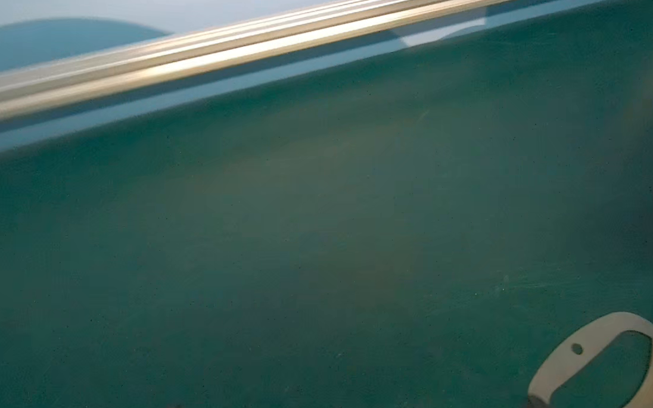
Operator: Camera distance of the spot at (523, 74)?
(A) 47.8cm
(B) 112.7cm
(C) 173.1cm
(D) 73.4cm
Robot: A
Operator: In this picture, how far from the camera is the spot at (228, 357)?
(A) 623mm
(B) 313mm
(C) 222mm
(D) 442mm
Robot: B
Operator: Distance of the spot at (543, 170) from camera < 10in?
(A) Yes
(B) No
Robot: B
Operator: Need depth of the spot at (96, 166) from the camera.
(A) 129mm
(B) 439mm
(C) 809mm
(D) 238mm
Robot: B
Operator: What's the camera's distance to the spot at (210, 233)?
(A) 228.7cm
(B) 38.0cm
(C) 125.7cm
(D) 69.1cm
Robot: B
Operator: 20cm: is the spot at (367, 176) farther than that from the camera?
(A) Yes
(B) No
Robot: A
